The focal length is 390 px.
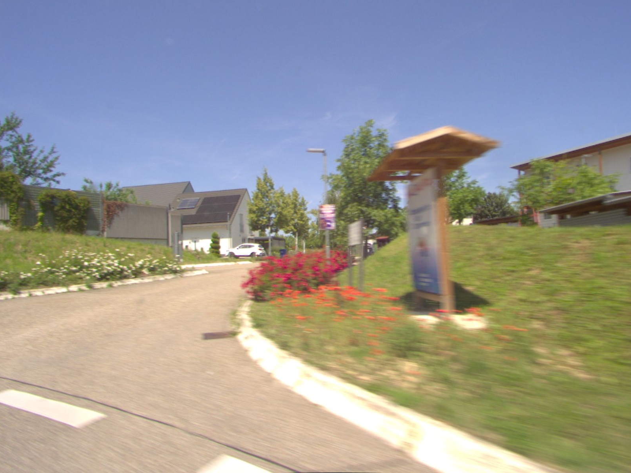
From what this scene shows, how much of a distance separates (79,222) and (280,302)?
2548 centimetres

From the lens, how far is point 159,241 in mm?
31866

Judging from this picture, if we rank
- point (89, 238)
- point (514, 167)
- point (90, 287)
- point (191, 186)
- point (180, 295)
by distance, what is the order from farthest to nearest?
point (191, 186)
point (514, 167)
point (89, 238)
point (90, 287)
point (180, 295)

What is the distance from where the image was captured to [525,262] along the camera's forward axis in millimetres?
6546

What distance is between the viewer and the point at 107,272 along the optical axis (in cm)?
1392

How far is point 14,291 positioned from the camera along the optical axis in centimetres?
1108

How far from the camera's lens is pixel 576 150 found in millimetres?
30467

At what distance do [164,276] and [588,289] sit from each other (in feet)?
48.2

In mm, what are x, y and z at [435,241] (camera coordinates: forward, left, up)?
(5355, -1687, -73)

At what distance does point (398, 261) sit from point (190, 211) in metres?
43.6

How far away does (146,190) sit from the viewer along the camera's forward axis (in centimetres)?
5733

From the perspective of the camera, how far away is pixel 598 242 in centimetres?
586

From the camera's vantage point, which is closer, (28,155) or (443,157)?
(443,157)

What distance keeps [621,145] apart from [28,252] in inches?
1583

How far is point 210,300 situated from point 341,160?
429 inches

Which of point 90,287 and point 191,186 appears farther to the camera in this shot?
point 191,186

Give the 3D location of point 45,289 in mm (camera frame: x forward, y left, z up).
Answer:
(11682, 7886, -1502)

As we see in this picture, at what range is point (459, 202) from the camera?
28.3 metres

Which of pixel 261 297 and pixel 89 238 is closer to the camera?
pixel 261 297

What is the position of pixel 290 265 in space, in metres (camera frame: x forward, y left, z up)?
(9.95, 0.63, -0.70)

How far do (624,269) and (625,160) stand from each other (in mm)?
31272

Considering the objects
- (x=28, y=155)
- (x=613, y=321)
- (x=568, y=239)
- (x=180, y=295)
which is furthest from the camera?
(x=28, y=155)

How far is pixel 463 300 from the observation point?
6.49m
